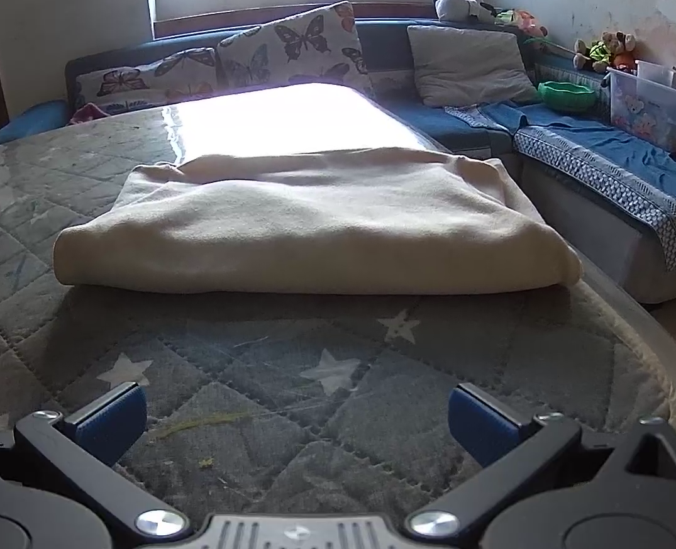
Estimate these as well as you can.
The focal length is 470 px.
* **measured depth of the point at (666, 324):** 1.162 m
* **the point at (405, 273) to the point at (666, 324) dist:** 1.360 m
* **depth at the point at (44, 40):** 1.593 m
* **greater camera distance (the point at (405, 273), the point at (446, 471)):** The point at (405, 273)
* **the point at (27, 395) z distance from camera:** 0.177 m
